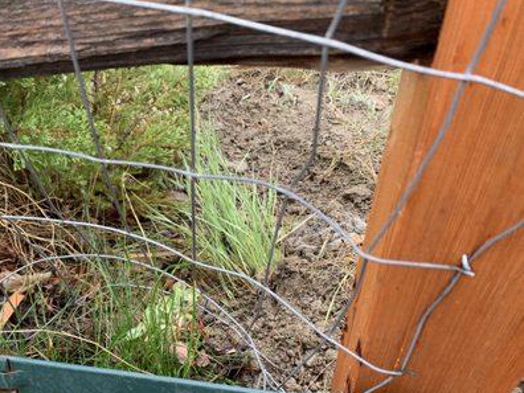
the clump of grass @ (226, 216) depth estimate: 113.5 centimetres
